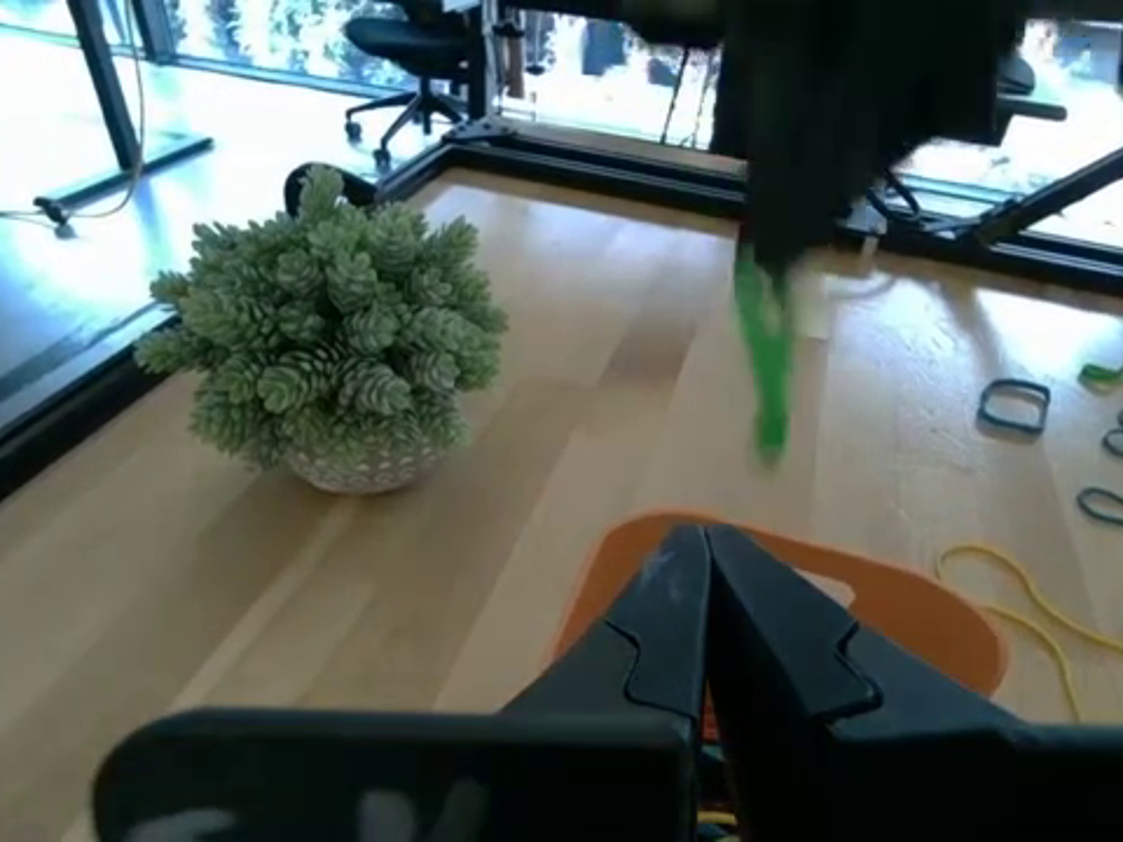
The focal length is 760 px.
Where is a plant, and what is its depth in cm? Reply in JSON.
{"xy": [340, 326], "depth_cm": 31.1}
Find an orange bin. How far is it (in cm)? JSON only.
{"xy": [913, 609], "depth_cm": 26.9}
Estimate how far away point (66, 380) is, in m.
0.412
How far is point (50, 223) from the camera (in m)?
2.519
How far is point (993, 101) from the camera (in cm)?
18.9
